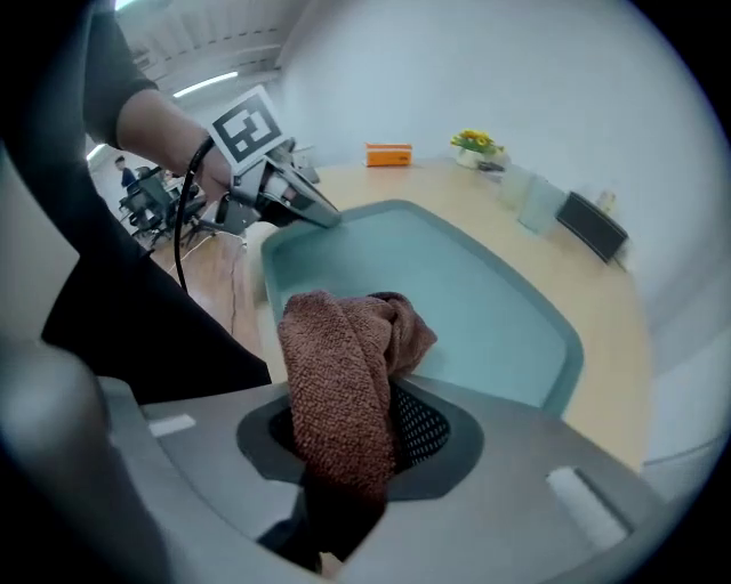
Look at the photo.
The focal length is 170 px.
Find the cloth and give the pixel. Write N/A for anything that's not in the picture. (344, 366)
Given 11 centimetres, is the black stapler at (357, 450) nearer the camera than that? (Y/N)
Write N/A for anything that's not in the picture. N/A
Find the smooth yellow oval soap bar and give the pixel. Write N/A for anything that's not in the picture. N/A
